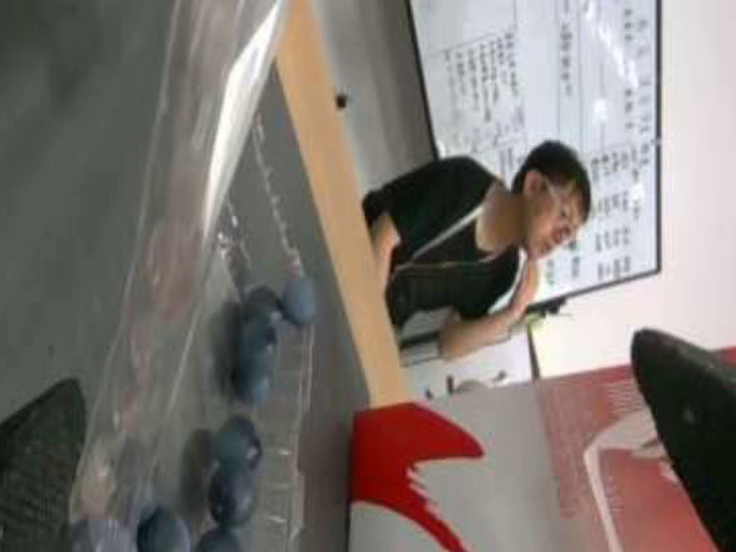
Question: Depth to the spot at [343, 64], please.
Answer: 3.029 metres

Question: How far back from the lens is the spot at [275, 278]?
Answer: 0.384 metres

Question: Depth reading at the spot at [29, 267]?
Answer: 0.167 metres

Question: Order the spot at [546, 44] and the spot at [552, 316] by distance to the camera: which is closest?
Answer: The spot at [546, 44]

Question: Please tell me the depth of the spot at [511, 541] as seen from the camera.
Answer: 0.396 metres

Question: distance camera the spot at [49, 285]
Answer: 0.174 metres

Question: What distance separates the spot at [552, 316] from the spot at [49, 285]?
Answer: 3.364 metres

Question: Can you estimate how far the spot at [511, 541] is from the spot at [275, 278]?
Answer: 0.182 metres

